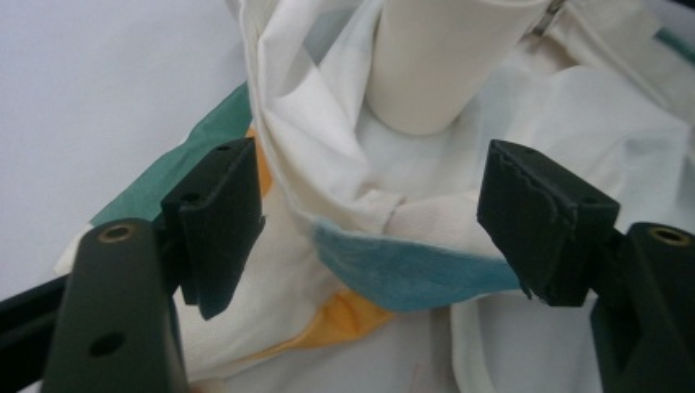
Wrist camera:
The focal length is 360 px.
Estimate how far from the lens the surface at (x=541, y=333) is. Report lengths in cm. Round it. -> 19 centimetres
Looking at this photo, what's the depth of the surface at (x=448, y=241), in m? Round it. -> 0.13 metres
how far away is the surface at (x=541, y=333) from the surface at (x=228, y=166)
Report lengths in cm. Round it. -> 18 centimetres
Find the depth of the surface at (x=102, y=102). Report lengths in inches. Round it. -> 9 inches
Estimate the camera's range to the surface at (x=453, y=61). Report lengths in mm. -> 171 millimetres
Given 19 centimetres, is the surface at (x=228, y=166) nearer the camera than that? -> yes
